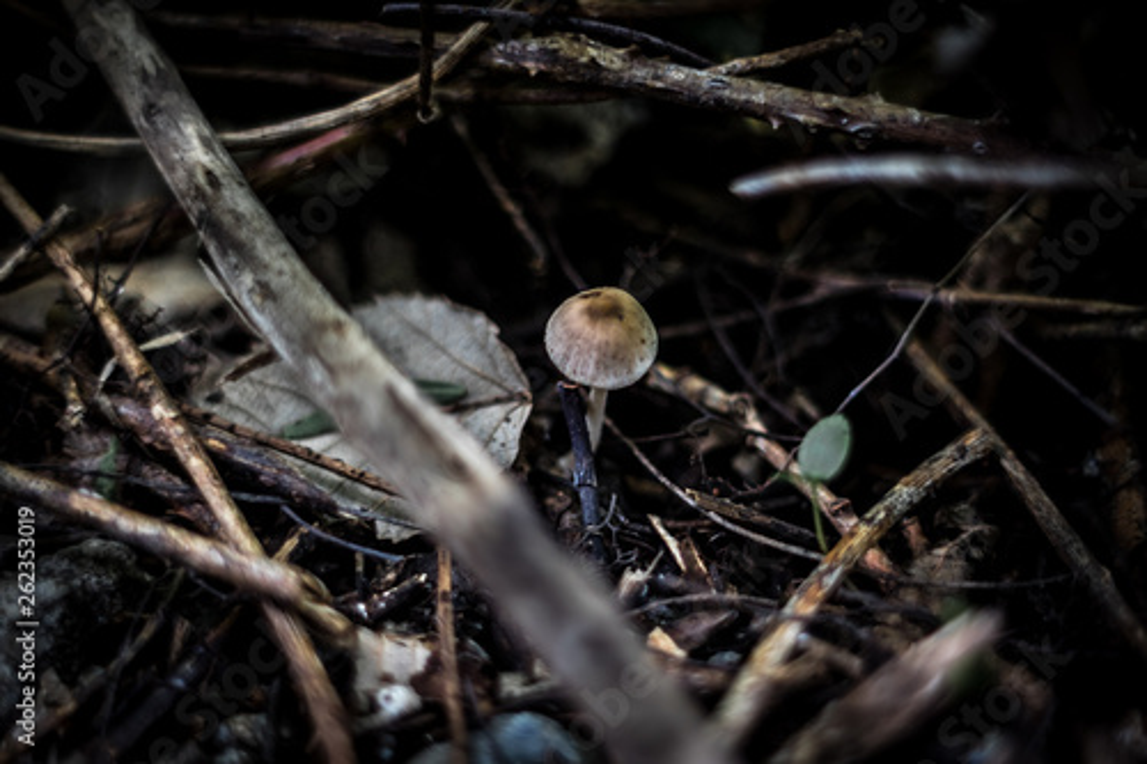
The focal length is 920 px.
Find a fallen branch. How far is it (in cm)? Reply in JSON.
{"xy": [831, 581], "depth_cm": 13.5}
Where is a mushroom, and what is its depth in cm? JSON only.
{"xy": [602, 347], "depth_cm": 15.9}
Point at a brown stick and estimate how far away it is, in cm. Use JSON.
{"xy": [742, 95], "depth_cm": 16.2}
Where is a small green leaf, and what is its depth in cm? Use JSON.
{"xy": [826, 448], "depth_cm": 14.3}
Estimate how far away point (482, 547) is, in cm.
10.4
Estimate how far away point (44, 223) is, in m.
0.17
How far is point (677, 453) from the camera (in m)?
0.18
